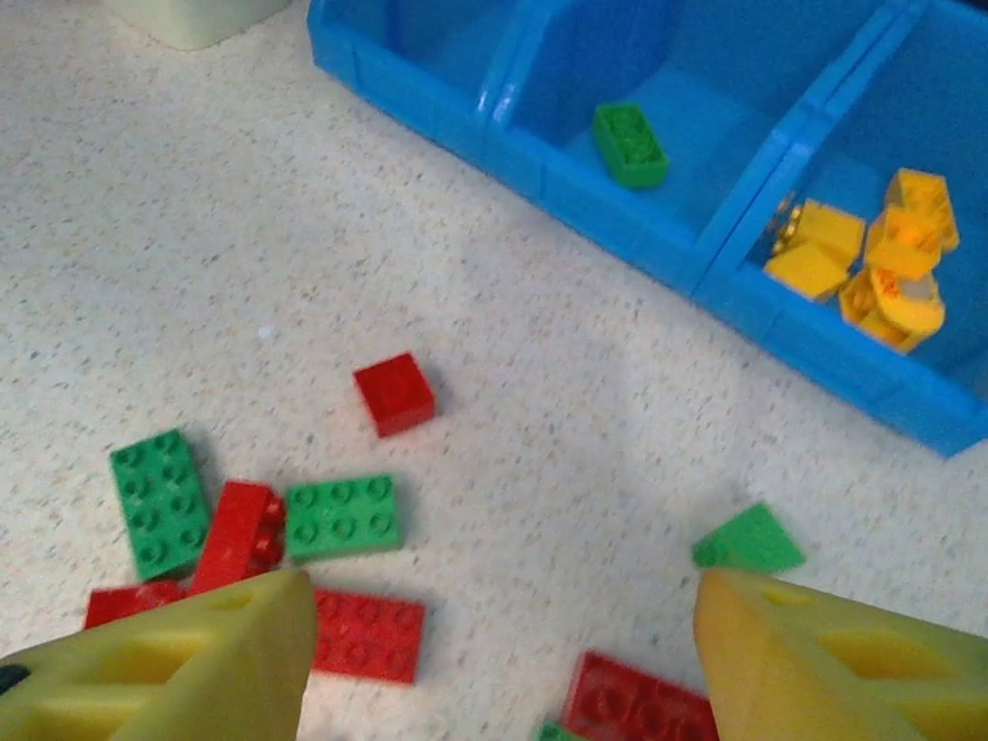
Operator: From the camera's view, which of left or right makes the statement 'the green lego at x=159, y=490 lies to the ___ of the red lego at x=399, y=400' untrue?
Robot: Right
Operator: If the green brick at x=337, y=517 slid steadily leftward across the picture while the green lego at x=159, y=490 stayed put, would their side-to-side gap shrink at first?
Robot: Yes
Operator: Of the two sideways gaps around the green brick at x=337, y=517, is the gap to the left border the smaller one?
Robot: Yes
